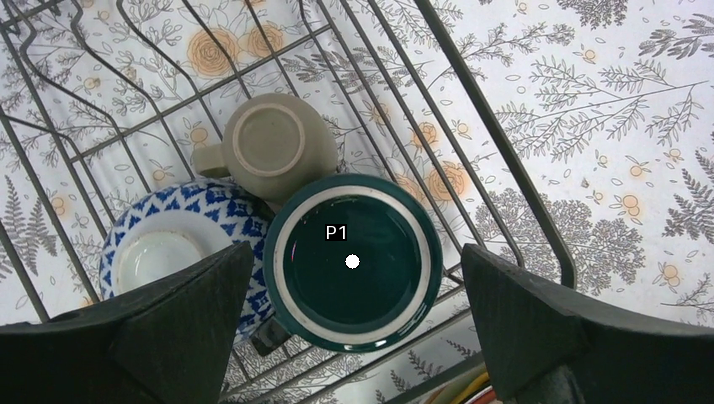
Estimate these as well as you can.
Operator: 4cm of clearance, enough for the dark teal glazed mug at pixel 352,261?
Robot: Nope.
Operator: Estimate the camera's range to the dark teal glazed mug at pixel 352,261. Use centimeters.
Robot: 15.9
